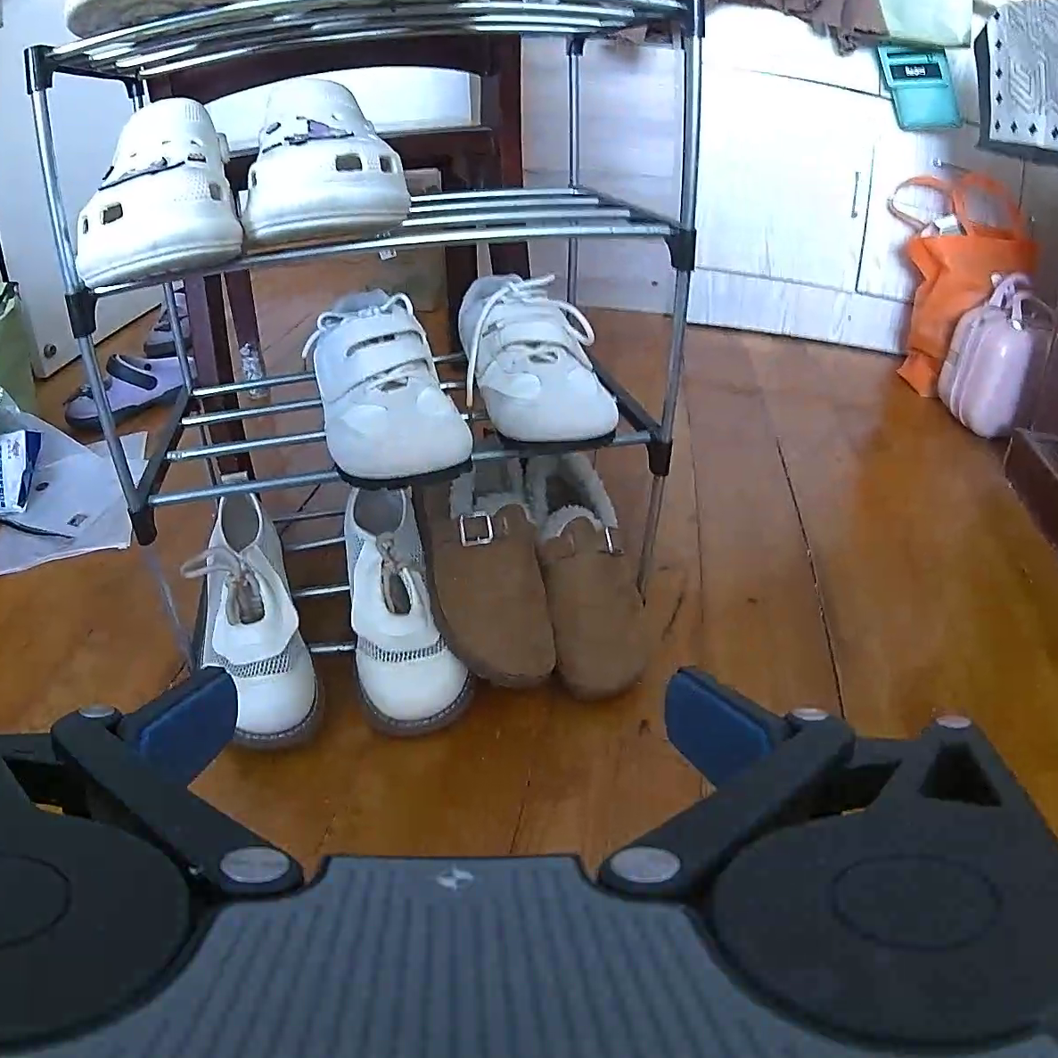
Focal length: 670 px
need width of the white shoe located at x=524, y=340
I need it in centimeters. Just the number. 10.4
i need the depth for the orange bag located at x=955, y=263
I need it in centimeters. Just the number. 91.3
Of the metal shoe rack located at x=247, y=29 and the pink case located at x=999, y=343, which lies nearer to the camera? metal shoe rack
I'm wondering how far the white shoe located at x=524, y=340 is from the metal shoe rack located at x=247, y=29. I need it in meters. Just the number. 0.345
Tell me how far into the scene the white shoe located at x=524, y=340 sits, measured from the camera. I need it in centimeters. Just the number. 55.1
